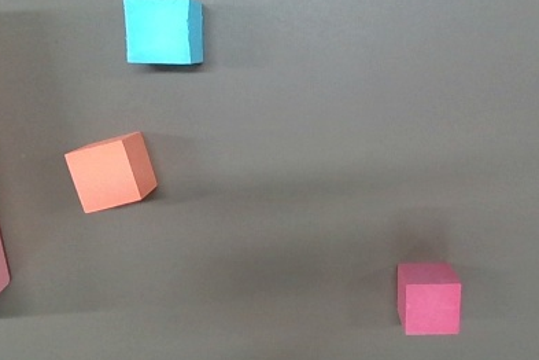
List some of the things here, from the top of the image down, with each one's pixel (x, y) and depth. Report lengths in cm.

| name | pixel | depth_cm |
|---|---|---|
| orange cube | [118, 171] | 51.7 |
| pink cube | [428, 293] | 55.9 |

